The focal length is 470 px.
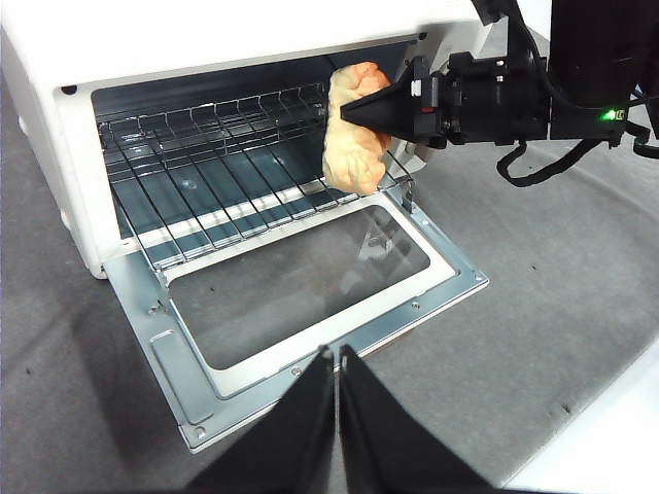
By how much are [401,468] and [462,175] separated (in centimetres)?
55.6

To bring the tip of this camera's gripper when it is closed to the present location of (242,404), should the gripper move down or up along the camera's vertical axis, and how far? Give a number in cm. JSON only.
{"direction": "down", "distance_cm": 7.5}

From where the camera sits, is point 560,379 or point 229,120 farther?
point 229,120

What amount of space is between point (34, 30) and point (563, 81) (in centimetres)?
31.0

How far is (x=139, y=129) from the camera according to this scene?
0.459 m

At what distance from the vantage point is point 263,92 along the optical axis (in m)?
0.507

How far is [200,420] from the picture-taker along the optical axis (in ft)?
0.985

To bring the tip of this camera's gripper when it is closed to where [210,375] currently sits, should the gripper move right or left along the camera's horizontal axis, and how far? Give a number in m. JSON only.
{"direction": "left", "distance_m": 0.088}

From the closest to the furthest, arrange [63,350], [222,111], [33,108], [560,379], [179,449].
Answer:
[33,108] < [179,449] < [63,350] < [560,379] < [222,111]

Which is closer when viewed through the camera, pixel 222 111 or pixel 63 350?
pixel 63 350

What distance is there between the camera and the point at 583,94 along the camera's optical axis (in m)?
0.294

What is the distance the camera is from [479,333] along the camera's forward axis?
1.456 ft

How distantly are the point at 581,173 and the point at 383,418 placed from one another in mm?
667

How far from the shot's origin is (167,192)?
0.422 m

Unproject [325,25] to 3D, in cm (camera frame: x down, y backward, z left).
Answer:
(-15.1, -31.8, 0.8)

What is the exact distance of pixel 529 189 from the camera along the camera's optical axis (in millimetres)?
601

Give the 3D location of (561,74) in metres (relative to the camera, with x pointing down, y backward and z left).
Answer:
(-0.109, -0.295, -0.141)

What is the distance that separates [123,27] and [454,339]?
1.162 feet

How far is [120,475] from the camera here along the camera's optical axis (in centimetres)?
30.9

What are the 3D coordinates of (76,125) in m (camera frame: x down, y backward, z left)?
(-0.068, -0.259, 0.144)

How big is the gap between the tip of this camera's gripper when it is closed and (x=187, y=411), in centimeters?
21.7

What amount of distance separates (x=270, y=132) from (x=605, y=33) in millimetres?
328

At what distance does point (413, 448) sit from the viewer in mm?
74

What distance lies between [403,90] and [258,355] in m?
0.223

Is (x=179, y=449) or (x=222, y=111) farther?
(x=222, y=111)

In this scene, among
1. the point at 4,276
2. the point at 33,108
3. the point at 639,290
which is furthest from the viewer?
the point at 639,290

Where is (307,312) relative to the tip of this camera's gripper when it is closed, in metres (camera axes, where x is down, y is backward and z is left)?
(0.028, -0.294, 0.028)
